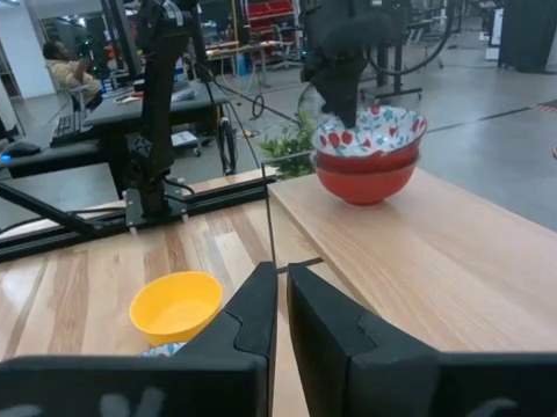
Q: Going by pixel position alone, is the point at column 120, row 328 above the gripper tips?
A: no
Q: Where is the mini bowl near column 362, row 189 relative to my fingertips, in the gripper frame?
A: right: 11.3 cm, down: 6.3 cm, forward: 28.6 cm
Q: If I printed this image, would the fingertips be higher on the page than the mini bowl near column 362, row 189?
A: no
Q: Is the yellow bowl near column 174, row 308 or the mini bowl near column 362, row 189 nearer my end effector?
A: the mini bowl
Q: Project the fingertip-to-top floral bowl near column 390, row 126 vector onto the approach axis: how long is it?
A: 34.7 cm
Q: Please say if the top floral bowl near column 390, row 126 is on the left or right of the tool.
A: right
